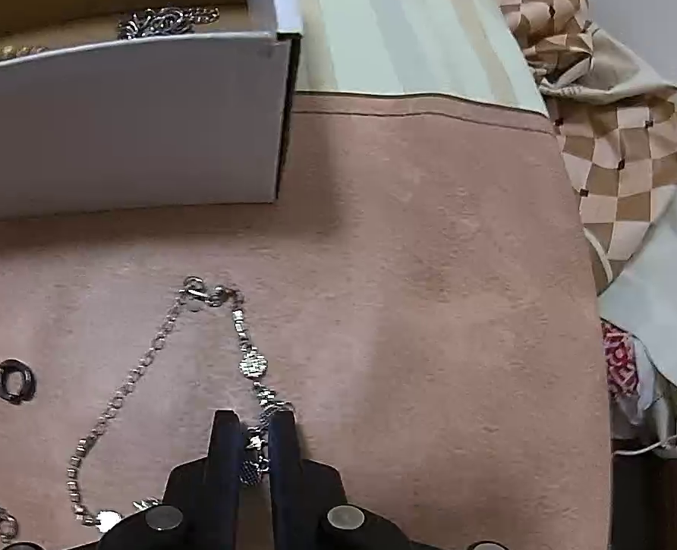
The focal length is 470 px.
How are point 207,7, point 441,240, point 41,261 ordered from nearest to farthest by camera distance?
point 41,261 → point 441,240 → point 207,7

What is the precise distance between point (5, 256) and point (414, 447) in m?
0.145

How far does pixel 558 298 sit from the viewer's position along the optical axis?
0.524 feet

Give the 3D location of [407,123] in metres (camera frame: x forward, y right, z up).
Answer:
(0.177, 0.029, 0.059)

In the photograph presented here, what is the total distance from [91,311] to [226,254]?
0.150 feet

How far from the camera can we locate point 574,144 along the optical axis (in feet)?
1.823

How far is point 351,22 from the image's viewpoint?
19.8cm

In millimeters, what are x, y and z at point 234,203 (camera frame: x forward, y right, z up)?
(150, -34, 24)

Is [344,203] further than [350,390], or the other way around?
[344,203]

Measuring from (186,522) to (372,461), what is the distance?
0.065 meters

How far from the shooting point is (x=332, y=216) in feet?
0.505

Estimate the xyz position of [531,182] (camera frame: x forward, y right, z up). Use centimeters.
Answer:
(17.8, 8.0, 3.8)

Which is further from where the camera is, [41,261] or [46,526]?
[41,261]

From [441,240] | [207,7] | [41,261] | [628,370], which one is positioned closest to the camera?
[41,261]

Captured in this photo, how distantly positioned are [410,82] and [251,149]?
0.312 feet

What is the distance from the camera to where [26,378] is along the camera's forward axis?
0.372 feet

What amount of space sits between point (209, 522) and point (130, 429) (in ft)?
0.174

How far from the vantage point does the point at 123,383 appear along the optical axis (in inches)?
4.76

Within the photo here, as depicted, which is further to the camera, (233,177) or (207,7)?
(207,7)

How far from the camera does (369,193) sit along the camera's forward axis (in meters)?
0.160

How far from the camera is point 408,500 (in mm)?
123

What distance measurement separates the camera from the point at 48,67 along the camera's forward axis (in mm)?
82

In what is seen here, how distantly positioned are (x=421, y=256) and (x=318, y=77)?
85 mm
